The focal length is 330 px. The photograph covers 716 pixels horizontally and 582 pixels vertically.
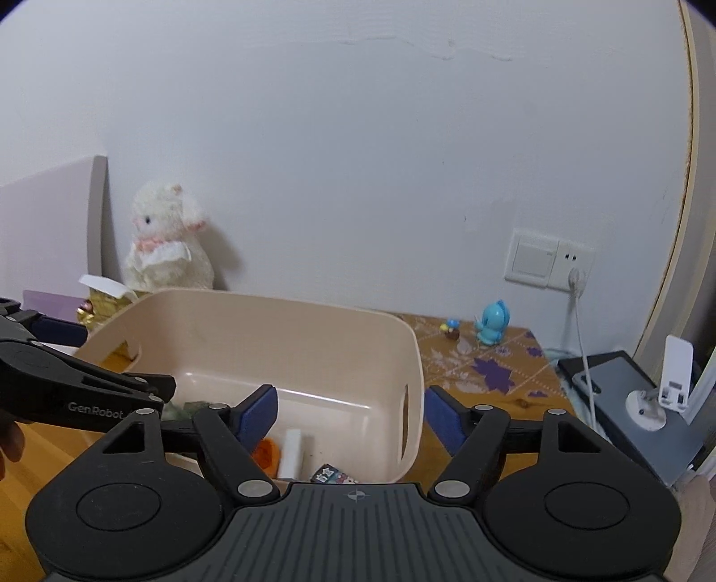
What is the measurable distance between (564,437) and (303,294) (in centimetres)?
55.1

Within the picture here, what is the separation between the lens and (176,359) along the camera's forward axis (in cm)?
37.5

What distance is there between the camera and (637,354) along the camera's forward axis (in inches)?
22.24

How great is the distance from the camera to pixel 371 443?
0.325 m

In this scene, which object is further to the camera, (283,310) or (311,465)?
(283,310)

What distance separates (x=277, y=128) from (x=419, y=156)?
0.756 ft

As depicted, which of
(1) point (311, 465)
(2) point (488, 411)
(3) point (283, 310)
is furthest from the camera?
(3) point (283, 310)

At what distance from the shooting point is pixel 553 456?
0.205 ft

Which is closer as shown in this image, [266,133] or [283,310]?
[283,310]

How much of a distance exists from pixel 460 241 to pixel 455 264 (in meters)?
0.040

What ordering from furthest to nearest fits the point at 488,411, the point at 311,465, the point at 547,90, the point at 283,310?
the point at 547,90, the point at 283,310, the point at 311,465, the point at 488,411

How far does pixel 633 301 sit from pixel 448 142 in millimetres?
507

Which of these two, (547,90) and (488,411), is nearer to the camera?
(488,411)

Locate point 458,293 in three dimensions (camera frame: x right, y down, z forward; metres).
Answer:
(0.178, -0.035, 0.568)

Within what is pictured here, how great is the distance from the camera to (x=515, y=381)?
1.421 ft

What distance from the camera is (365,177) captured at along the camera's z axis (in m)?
0.494

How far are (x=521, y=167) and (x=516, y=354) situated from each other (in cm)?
30.4

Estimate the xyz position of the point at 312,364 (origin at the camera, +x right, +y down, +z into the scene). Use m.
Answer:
(-0.049, 0.055, 0.363)

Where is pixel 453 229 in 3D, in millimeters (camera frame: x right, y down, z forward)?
(156, -137, 517)

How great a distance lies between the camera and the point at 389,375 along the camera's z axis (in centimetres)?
33.6

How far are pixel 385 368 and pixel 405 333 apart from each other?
53 millimetres

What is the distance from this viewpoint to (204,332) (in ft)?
1.199

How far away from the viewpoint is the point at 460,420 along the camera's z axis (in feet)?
0.340
